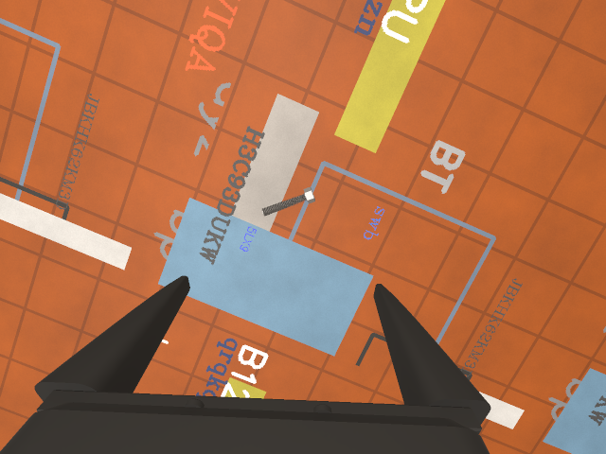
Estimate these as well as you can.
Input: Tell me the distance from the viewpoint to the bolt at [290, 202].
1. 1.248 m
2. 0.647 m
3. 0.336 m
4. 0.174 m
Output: 4. 0.174 m
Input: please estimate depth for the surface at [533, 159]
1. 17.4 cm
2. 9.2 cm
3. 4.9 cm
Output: 1. 17.4 cm
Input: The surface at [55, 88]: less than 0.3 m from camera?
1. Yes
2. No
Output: 1. Yes
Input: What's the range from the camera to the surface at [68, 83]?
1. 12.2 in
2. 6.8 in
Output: 2. 6.8 in
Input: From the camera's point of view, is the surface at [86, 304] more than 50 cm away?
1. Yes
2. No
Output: 2. No
